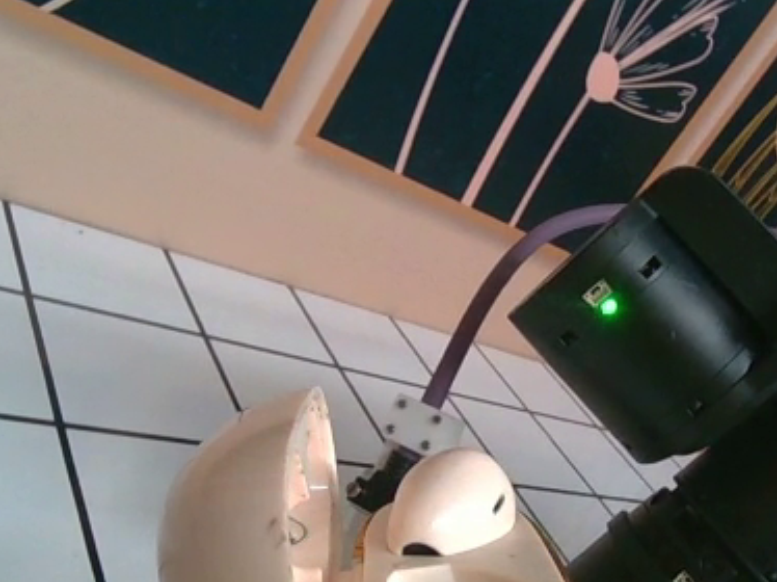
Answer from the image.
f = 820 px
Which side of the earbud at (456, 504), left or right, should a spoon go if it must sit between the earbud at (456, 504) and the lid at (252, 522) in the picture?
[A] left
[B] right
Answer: [A]
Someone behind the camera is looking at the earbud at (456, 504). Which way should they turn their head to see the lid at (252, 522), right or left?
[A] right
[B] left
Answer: [B]
